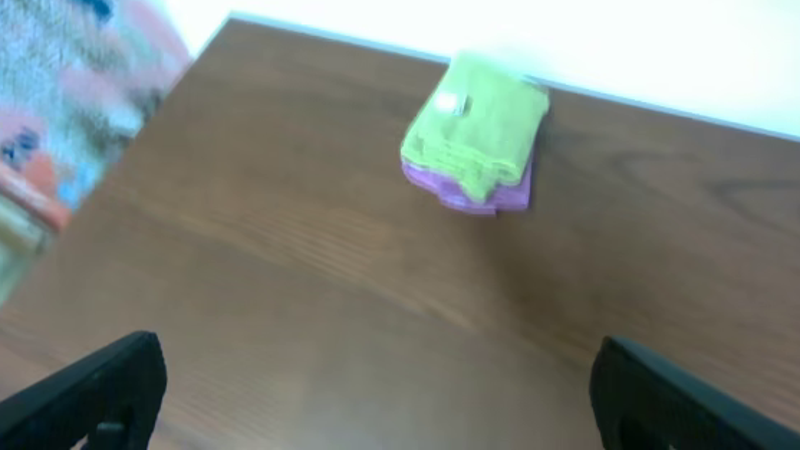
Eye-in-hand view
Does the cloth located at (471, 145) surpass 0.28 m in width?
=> No.
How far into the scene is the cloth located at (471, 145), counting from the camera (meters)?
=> 0.478 m.
